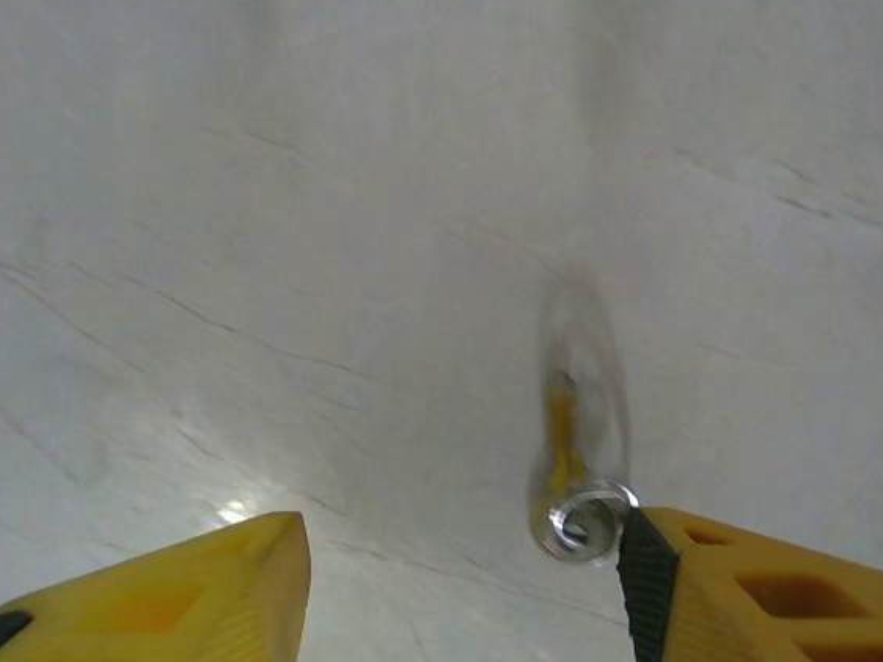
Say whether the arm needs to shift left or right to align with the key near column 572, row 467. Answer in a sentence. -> Aligning the TCP with the key near column 572, row 467 requires a shift to the right.
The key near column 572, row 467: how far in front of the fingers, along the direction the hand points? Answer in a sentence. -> The forward distance from the fingertips along the approach axis to the key near column 572, row 467 is 1.9 cm.
